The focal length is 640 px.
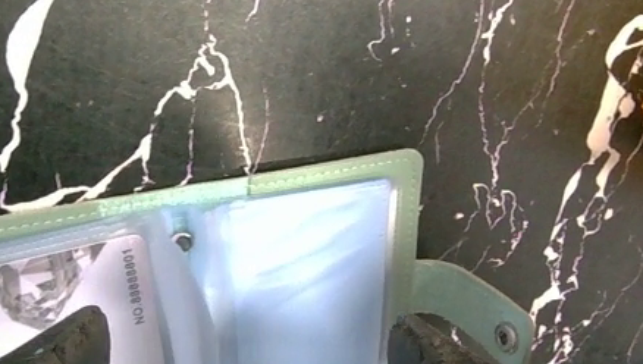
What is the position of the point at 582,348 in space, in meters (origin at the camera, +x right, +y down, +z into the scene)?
(0.114, 0.074, 0.286)

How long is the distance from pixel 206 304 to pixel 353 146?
66mm

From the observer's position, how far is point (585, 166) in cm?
24.5

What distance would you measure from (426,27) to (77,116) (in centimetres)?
10.3

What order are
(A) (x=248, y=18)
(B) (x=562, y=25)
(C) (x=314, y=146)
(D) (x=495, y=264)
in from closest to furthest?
(A) (x=248, y=18) → (C) (x=314, y=146) → (B) (x=562, y=25) → (D) (x=495, y=264)

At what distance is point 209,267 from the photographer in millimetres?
182

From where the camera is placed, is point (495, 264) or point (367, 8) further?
point (495, 264)

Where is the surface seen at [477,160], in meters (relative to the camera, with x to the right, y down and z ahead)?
(0.052, -0.007, 0.222)

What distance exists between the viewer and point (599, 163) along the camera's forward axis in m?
0.25

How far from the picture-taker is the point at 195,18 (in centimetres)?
16.5

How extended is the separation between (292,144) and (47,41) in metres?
0.07

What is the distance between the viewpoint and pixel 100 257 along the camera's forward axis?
165 millimetres

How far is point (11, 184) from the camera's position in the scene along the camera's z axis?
0.16 m

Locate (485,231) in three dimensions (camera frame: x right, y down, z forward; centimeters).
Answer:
(5.8, 1.8, 23.5)

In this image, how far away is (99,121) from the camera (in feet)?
0.53

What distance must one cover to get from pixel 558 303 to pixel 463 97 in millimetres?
109

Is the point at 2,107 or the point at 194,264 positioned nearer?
the point at 2,107

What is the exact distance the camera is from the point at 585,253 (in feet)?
0.86

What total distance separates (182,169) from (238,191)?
1.7 cm

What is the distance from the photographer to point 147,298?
0.575 ft

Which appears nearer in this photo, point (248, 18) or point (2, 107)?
point (2, 107)

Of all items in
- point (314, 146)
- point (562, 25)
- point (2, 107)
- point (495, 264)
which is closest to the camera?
point (2, 107)

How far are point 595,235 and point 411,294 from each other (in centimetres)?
8.6
